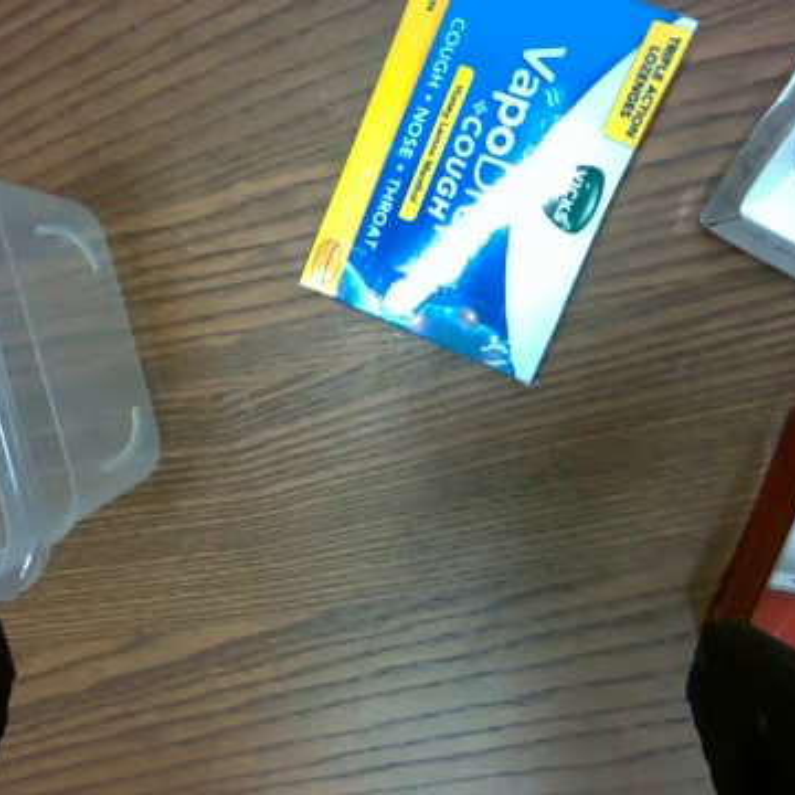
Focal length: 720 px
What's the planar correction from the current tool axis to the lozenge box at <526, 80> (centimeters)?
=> 5.3 to the right; 6.8 up
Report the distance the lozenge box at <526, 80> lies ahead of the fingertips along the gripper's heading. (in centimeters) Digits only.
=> 15.5
